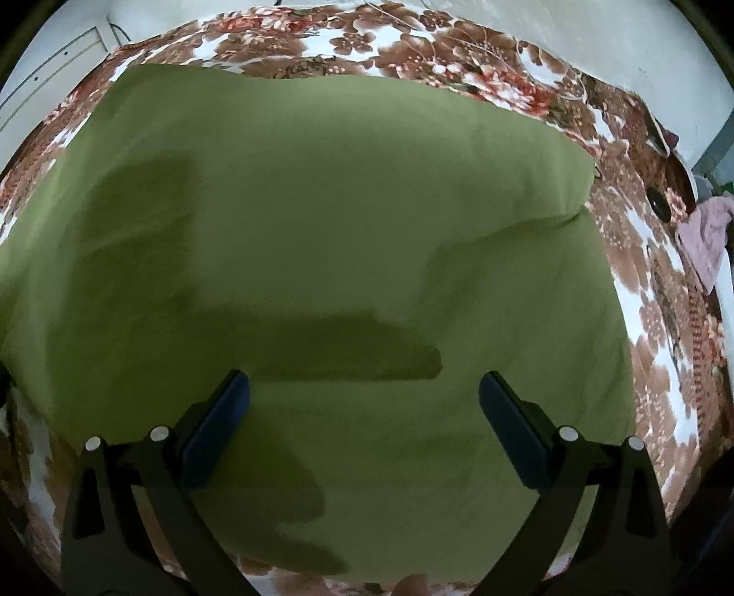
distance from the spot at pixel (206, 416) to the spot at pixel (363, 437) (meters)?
0.077 m.
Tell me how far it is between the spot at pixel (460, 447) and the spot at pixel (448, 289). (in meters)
0.093 m.
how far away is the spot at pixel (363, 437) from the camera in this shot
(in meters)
0.127 m.
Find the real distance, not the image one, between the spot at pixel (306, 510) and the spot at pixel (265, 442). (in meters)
0.041 m.
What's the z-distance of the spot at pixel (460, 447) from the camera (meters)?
0.129 m.
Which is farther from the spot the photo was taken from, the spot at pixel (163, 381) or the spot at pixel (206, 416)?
The spot at pixel (163, 381).
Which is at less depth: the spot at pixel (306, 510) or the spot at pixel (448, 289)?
The spot at pixel (306, 510).
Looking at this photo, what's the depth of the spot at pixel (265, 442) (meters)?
0.120 m.
